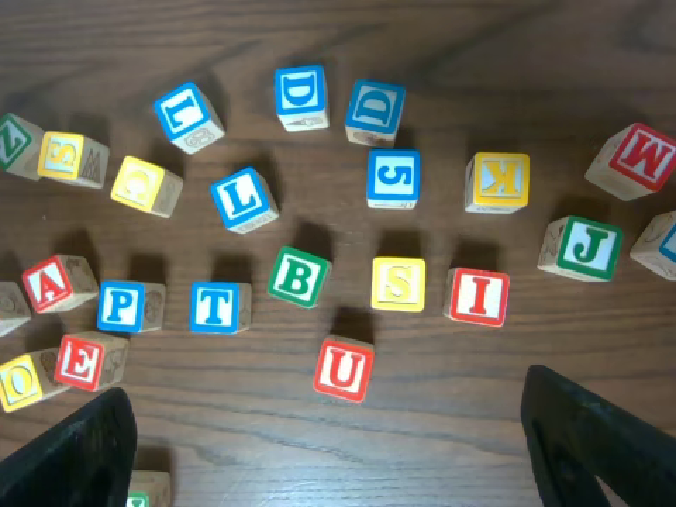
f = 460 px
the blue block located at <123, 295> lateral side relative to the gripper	left
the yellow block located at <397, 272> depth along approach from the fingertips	16 centimetres
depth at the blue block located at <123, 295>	29 centimetres
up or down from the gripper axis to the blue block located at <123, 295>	down
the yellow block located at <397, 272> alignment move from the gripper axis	right by 5 centimetres; down by 5 centimetres
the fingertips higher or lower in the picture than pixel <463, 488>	higher
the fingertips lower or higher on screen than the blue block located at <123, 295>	lower
